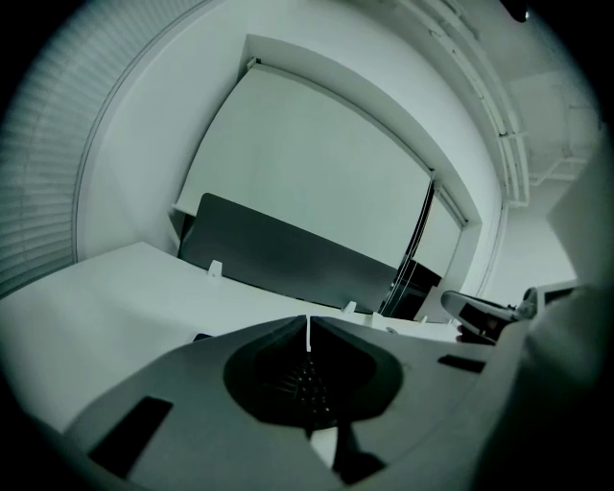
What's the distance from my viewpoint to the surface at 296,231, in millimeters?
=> 446 mm
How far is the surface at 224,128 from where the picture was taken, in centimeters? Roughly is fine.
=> 47 cm
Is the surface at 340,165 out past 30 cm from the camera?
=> yes
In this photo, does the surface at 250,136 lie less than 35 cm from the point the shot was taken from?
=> no
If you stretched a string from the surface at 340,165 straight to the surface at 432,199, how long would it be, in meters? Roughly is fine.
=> 0.82 m
